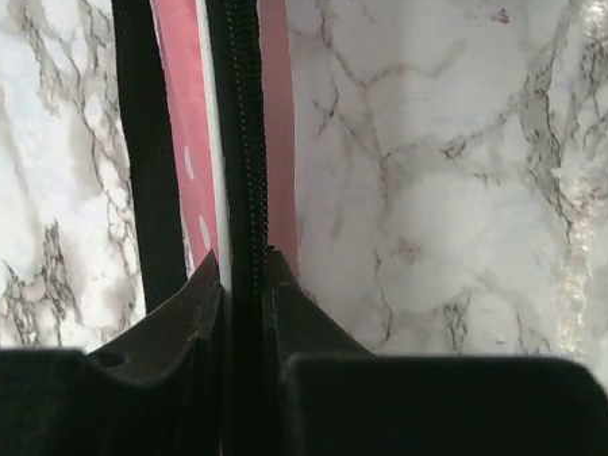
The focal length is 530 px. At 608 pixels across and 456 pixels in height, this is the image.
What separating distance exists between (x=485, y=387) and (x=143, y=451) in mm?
36

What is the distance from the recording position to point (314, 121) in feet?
0.971

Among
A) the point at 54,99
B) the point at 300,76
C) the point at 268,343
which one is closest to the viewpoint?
the point at 268,343

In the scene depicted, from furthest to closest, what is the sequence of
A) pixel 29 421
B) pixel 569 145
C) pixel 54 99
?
pixel 54 99
pixel 569 145
pixel 29 421

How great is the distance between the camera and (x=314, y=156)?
0.301m

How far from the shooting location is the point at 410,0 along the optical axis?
271mm

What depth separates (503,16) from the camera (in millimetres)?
263

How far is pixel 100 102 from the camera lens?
326 mm

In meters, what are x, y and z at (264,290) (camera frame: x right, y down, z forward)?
(-0.009, 0.014, 0.118)

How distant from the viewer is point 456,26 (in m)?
0.269

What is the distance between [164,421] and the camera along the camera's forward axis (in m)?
0.049

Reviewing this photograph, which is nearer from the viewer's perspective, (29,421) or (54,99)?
(29,421)

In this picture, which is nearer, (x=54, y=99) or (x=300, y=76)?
(x=300, y=76)

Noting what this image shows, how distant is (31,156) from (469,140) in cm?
28.0

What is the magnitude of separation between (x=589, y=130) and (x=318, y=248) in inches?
6.04

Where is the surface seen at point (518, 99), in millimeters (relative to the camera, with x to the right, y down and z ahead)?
(108, -65, 271)

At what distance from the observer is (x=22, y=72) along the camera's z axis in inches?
13.19

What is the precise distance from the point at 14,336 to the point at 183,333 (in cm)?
36.0

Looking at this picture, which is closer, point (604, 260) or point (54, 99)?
point (604, 260)

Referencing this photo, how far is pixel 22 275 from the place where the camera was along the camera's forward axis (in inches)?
14.57

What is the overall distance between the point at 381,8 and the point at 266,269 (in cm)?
20.3

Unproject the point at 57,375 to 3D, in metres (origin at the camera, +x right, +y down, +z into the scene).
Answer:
(-0.016, 0.009, 0.033)

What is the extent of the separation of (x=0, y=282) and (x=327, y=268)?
0.244 metres
